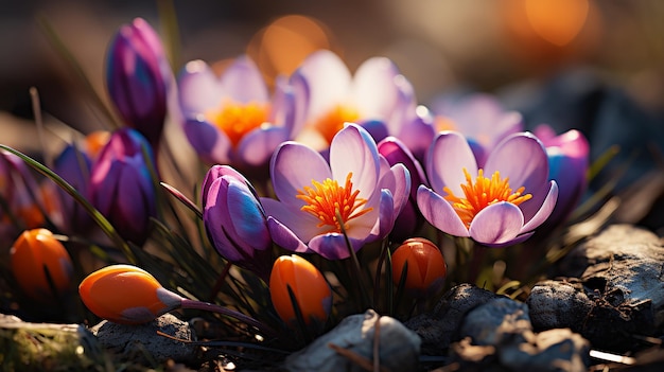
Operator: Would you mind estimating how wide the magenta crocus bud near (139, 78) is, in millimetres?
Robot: ~25 millimetres
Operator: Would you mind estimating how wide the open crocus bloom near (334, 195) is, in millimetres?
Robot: ~46 millimetres
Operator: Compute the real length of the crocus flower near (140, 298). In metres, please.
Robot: ~0.061 metres
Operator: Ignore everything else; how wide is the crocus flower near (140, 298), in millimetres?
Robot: ~16 millimetres
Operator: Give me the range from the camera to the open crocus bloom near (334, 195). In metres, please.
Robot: ~0.356 metres
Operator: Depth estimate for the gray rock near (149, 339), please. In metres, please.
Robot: ~0.352 metres
